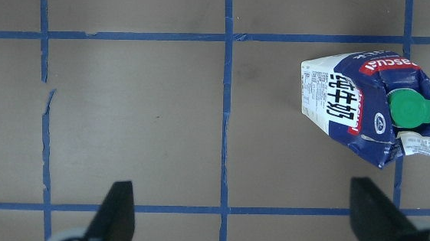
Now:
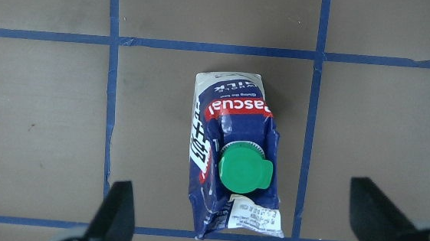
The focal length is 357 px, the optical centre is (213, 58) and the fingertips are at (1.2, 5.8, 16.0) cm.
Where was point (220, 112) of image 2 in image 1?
[377, 68]
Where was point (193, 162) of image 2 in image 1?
[336, 123]
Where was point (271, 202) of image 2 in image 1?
out of view
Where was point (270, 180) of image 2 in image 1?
out of view
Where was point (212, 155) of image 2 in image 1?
[383, 99]
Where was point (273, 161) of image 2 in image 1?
out of view
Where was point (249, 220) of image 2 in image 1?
[421, 148]
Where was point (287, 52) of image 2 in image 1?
[379, 38]
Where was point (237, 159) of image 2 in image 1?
[404, 101]
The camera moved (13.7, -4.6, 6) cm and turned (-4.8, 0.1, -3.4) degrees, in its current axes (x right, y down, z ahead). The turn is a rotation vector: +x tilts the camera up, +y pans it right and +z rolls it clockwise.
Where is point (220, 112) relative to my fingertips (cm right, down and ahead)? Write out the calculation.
Match in image 1: (377, 68)
Lens distortion: small
Corrected for the turn = (377, 68) rotated by (4.8, -0.1, 3.4) degrees = (376, 48)
Disparity in x = 376 − 220 = 156 px
Pixels from centre = 376 − 213 = 163 px
Depth = (focal length × move right − pixels from centre × move ahead) ÷ disparity = (357 × 13.7 − 163 × 6) ÷ 156 = (4890.9 − 978) ÷ 156 = 3912.9 ÷ 156 = 25.1 cm
Right of the camera = (x − centre x) × depth ÷ focal length = (220 − 213) × 25.1 ÷ 357 = 0.5 cm
Down from the camera = (y − centre y) × depth ÷ focal length = (112 − 58) × 25.1 ÷ 357 = 3.8 cm
Offset = (right, down, depth) − fingertips = (0.5, 3.8, 25.1) − (1.2, 5.8, 16.0) = (-0.7, -2.0, 9.1) cm
Between the fingers? no
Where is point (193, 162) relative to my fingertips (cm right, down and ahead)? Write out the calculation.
Match in image 1: (336, 123)
Lens distortion: small
Corrected for the turn = (336, 123) rotated by (4.8, -0.1, 3.4) degrees = (331, 100)
Disparity in x = 331 − 193 = 138 px
Pixels from centre = 331 − 213 = 118 px
Depth = (focal length × move right − pixels from centre × move ahead) ÷ disparity = (357 × 13.7 − 118 × 6) ÷ 138 = (4890.9 − 708) ÷ 138 = 4182.9 ÷ 138 = 30.3 cm
Right of the camera = (x − centre x) × depth ÷ focal length = (193 − 213) × 30.3 ÷ 357 = -1.7 cm
Down from the camera = (y − centre y) × depth ÷ focal length = (162 − 58) × 30.3 ÷ 357 = 8.8 cm
Offset = (right, down, depth) − fingertips = (-1.7, 8.8, 30.3) − (1.2, 5.8, 16.0) = (-2.9, 3.0, 14.3) cm
Between the fingers? no
